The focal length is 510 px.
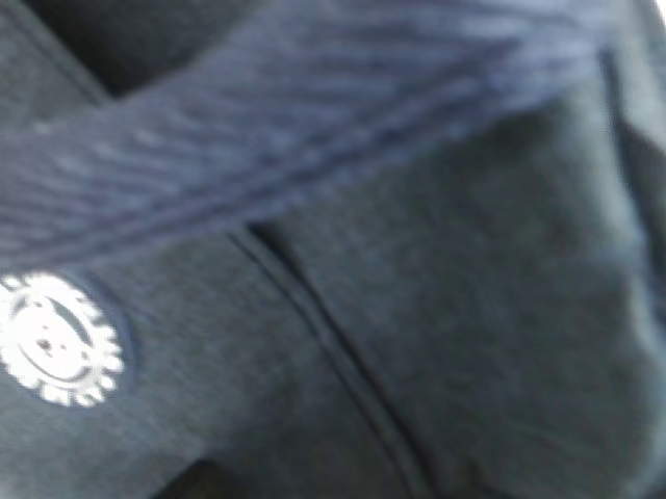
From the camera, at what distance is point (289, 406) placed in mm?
139

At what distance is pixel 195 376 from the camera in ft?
0.468

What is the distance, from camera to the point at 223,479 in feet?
0.436

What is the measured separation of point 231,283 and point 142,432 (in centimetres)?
5.2

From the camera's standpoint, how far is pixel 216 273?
141 millimetres

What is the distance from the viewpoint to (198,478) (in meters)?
0.124

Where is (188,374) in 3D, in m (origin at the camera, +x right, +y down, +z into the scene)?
(-0.040, 0.039, 0.143)

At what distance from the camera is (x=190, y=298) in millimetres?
142

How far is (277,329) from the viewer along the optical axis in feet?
0.455

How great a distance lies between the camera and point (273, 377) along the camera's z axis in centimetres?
13.9

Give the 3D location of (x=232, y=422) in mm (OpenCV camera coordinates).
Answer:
(-27, 52, 141)
